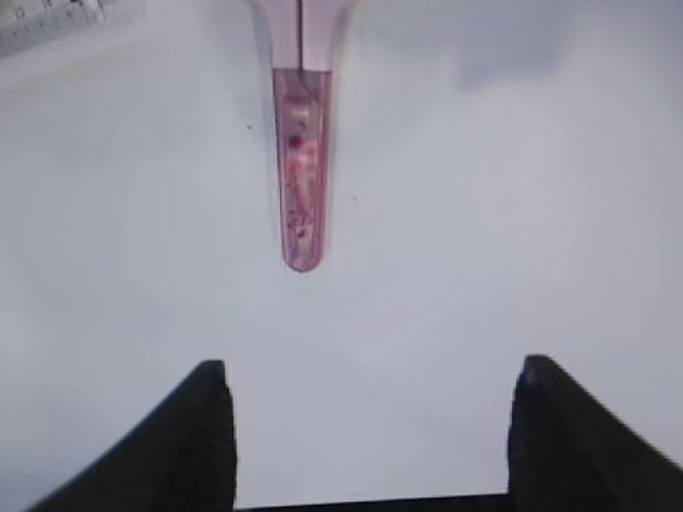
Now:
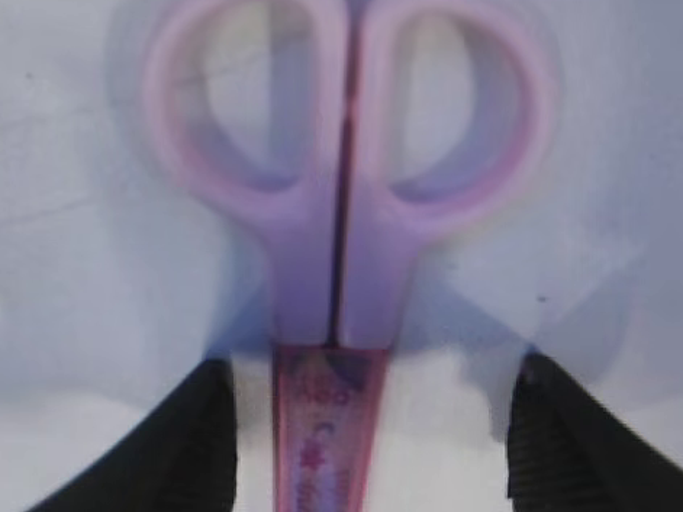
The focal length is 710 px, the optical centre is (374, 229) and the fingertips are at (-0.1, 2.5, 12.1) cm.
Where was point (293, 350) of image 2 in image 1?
[281, 71]
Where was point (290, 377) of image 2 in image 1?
[281, 89]
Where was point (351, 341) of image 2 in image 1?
[309, 66]
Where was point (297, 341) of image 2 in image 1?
[283, 66]
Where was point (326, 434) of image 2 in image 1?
[301, 126]
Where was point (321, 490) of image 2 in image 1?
[301, 164]
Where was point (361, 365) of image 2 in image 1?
[316, 81]
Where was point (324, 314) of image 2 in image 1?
[295, 49]
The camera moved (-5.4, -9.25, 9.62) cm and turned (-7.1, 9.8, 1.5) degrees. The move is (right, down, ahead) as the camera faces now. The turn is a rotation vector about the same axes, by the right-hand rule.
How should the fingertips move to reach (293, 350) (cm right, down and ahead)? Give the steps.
In image 1: (281, 71)
Lens distortion: small
Without the rotation = (281, 71) rotated by (7.1, -9.8, -1.5) degrees = (142, -29)
Parallax in y = -29 − 350 = -379 px
Pixels from centre = -29 − 229 = -258 px
Depth = (focal length × move down − pixels from centre × move ahead) ÷ parallax = (710 × (-9.25) − (-258) × 9.62) ÷ (-379) = (-6567.5 − (-2481.96)) ÷ (-379) = -4085.54 ÷ (-379) = 10.8 cm
Right of the camera = (x − centre x) × depth ÷ focal length = (293 − 374) × 10.8 ÷ 710 = -1.2 cm
Down from the camera = (y − centre y) × depth ÷ focal length = (350 − 229) × 10.8 ÷ 710 = 1.8 cm
From the fingertips = (right, down, depth) − fingertips = (-1.2, 1.8, 10.8) − (-0.1, 2.5, 12.1) = (-1.1, -0.7, -1.3) cm
Would the fingertips close on that exact spot? maybe
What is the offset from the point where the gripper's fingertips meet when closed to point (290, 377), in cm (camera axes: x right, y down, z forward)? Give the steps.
In image 1: (281, 89)
Lens distortion: small
Without the rotation = (281, 89) rotated by (7.1, -9.8, -1.5) degrees = (143, -9)
Parallax in y = -9 − 377 = -386 px
Pixels from centre = -9 − 229 = -238 px
Depth = (focal length × move down − pixels from centre × move ahead) ÷ parallax = (710 × (-9.25) − (-238) × 9.62) ÷ (-386) = (-6567.5 − (-2289.56)) ÷ (-386) = -4277.94 ÷ (-386) = 11.1 cm
Right of the camera = (x − centre x) × depth ÷ focal length = (290 − 374) × 11.1 ÷ 710 = -1.3 cm
Down from the camera = (y − centre y) × depth ÷ focal length = (377 − 229) × 11.1 ÷ 710 = 2.3 cm
From the fingertips = (right, down, depth) − fingertips = (-1.3, 2.3, 11.1) − (-0.1, 2.5, 12.1) = (-1.2, -0.2, -1.0) cm
Would the fingertips close on that exact spot? yes
